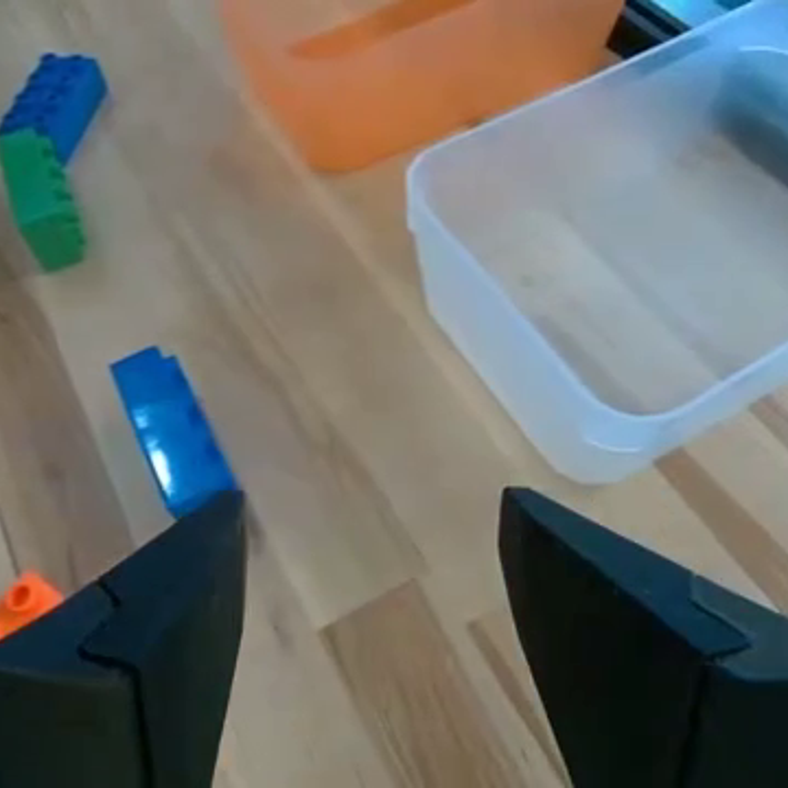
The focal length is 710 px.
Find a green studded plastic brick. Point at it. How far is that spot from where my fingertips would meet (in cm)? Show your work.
Where the fingertips would meet: at (385, 517), depth: about 10.9 cm
Green studded plastic brick: at (36, 184), depth: about 31.5 cm
Forward = object depth - fingertip depth = 31.5 - 10.9 = 20.6 cm
Right of the fingertips: about -13.6 cm
Down from the fingertips: about -11.3 cm
Distance = sqrt(forward^2 + right^2 + down^2) = sqrt(20.6^2 + (-13.6)^2 + (-11.3)^2) = 27.1 cm
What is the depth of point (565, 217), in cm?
31.3
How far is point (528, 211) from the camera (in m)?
0.31
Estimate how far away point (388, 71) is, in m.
0.30
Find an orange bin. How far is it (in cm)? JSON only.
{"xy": [377, 73], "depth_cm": 30.0}
